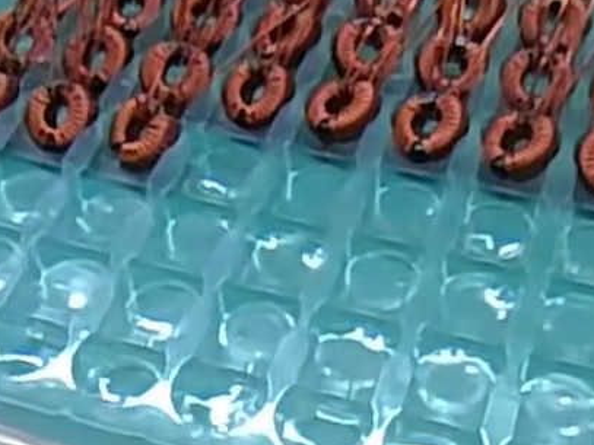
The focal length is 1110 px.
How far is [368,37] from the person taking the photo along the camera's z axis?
0.449 meters

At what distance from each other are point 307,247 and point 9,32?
15.4 cm

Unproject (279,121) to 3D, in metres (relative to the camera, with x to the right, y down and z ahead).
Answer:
(-0.007, -0.038, 0.429)

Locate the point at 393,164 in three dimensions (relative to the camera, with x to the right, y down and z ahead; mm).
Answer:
(36, -21, 418)

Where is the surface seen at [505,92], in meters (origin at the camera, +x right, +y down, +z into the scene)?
(0.079, -0.049, 0.433)

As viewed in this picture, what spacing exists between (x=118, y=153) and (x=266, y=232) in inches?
2.79

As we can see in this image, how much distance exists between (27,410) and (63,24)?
18.1 cm

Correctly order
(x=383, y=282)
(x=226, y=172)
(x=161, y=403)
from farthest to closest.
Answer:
1. (x=226, y=172)
2. (x=383, y=282)
3. (x=161, y=403)

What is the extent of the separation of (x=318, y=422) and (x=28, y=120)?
0.556ft

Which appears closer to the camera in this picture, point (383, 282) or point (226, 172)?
point (383, 282)

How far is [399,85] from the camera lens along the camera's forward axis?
0.438 meters

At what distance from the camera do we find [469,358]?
366mm

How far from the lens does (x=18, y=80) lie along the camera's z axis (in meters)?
0.441

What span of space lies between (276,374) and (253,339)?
27 mm

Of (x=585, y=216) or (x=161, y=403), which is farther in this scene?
(x=585, y=216)

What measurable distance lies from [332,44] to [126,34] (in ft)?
0.274

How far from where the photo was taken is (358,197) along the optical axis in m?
0.405

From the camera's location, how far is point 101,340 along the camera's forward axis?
371 mm

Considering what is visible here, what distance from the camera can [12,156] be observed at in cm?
42.3

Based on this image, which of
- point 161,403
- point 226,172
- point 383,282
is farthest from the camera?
point 226,172

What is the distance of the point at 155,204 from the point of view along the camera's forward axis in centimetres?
40.2

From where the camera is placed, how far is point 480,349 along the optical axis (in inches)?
14.54

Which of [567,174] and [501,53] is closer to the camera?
[567,174]
